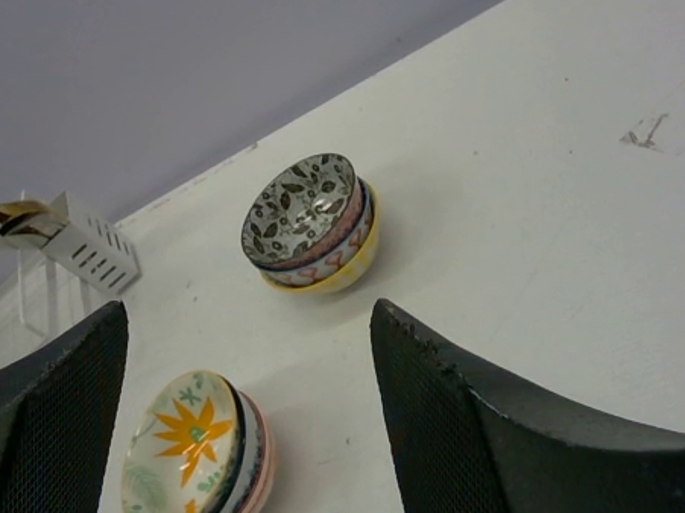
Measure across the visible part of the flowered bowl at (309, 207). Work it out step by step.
Real size ≈ 11.5 cm
Edges: (248, 256), (355, 171)
Apparent size = √((355 − 248)² + (256 − 171)²) = 137 px
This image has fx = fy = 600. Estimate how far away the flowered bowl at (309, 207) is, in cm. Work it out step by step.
Depth = focal length × real size / apparent size = 600 × 11.5 / 137 = 50.4 cm
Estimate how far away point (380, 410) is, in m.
0.442
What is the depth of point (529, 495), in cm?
6.6
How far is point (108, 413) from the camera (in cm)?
13.1
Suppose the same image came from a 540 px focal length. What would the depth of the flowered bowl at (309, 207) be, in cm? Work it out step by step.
Depth = focal length × real size / apparent size = 540 × 11.5 / 137 = 45.3 cm
